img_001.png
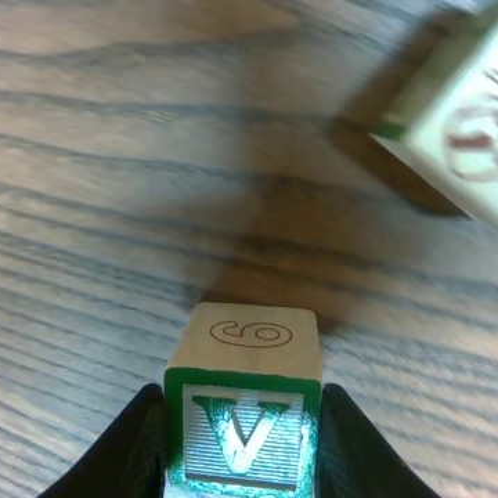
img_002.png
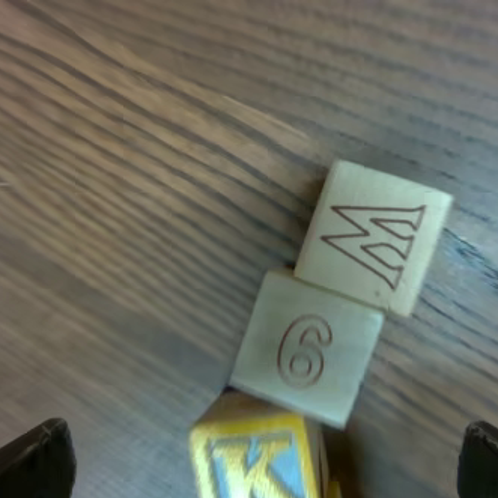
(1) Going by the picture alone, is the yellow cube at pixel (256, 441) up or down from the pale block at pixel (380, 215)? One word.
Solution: down
